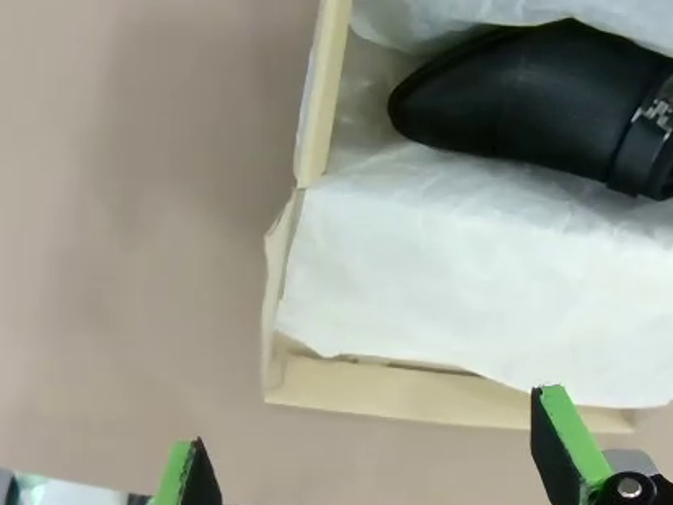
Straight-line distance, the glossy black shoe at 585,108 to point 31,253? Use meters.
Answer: 0.421 meters.
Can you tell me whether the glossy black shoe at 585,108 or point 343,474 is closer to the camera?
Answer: The glossy black shoe at 585,108.
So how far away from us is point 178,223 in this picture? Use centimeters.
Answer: 43.3 centimeters.
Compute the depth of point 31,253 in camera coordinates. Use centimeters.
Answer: 44.0 centimeters.
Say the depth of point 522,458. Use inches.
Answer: 21.2 inches.
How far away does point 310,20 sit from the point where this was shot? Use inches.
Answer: 14.6 inches.
